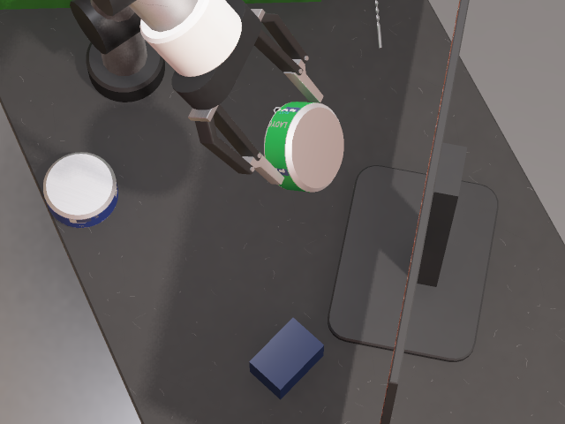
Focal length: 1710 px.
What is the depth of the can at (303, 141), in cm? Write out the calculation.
Physical size ~ 8.4 cm
Edges: (301, 191), (306, 102)
Apparent size = sqrt((306 - 301)**2 + (191 - 102)**2) = 89 px
Depth = focal length * physical size / apparent size = 1710 * 8.4 / 89 = 161.4 cm
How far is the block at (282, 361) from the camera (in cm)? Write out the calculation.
Physical size ~ 7.5 cm
Edges: (262, 382), (310, 334)
Apparent size = sqrt((310 - 262)**2 + (382 - 334)**2) = 68 px
Depth = focal length * physical size / apparent size = 1710 * 7.5 / 68 = 188.6 cm
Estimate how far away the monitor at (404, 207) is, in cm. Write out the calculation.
Physical size ~ 16.9 cm
Edges: (352, 197), (495, 226)
Apparent size = sqrt((495 - 352)**2 + (226 - 197)**2) = 146 px
Depth = focal length * physical size / apparent size = 1710 * 16.9 / 146 = 197.9 cm
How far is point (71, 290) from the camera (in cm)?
273.4
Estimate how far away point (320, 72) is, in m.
2.066
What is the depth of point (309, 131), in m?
1.608
